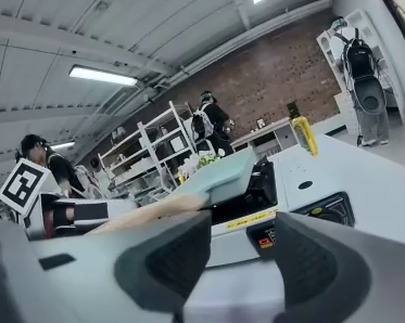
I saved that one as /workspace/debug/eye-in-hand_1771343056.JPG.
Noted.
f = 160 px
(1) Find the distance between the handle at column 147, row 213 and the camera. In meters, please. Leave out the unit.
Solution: 0.20
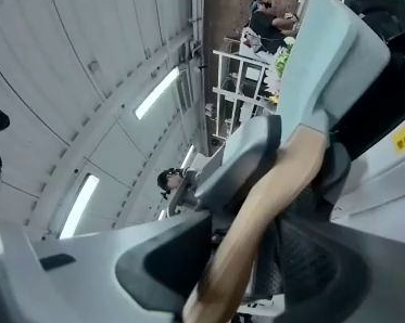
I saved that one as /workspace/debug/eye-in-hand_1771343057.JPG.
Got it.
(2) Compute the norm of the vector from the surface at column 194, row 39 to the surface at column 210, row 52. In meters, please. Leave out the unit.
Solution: 0.56
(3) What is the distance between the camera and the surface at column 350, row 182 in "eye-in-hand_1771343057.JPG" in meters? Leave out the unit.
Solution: 0.10
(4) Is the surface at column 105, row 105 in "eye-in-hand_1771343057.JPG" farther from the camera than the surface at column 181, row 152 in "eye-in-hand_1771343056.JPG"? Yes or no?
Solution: No
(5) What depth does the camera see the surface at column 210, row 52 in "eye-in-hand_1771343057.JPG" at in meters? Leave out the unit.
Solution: 3.31
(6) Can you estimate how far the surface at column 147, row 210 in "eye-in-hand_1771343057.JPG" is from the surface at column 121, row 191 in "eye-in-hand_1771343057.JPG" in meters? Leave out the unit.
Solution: 1.33
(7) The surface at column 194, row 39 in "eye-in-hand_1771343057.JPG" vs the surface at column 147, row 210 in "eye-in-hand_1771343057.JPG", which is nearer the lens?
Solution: surface at column 194, row 39 in "eye-in-hand_1771343057.JPG"
